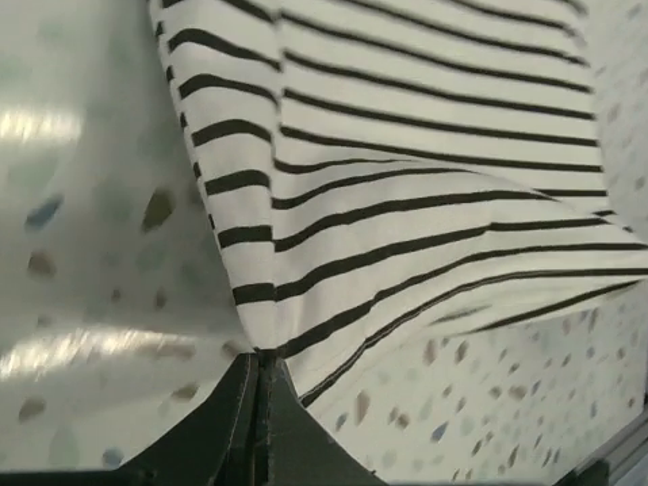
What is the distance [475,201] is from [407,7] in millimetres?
108

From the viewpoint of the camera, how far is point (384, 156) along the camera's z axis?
10.63 inches

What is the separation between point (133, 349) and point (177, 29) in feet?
0.428

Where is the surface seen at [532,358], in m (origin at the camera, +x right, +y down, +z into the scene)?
(0.185, 0.103, 0.474)

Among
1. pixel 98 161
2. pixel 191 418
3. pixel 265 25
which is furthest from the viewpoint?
pixel 265 25

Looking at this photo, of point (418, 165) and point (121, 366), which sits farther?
point (418, 165)

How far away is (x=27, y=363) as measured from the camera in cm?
18.9

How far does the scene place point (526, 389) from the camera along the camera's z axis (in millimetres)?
474

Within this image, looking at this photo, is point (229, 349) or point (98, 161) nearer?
point (98, 161)

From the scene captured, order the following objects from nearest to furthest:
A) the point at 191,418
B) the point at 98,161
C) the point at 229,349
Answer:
the point at 191,418, the point at 98,161, the point at 229,349

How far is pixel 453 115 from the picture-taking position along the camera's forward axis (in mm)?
307

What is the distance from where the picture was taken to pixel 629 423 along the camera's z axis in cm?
68.2

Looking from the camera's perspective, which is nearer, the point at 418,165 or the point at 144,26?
the point at 144,26

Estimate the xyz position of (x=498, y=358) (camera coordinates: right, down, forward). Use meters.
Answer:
(0.142, 0.094, 0.434)

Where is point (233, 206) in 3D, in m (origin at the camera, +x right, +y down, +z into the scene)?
(-0.036, -0.014, 0.208)

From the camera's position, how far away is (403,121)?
0.281m

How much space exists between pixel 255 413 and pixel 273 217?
137mm

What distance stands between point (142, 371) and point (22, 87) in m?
0.121

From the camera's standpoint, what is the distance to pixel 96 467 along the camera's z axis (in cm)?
20.9

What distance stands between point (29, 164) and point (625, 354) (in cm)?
67.3

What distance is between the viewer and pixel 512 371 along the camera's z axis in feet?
1.479

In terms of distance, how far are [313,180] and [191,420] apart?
0.530ft

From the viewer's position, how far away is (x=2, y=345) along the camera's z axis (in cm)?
18.3
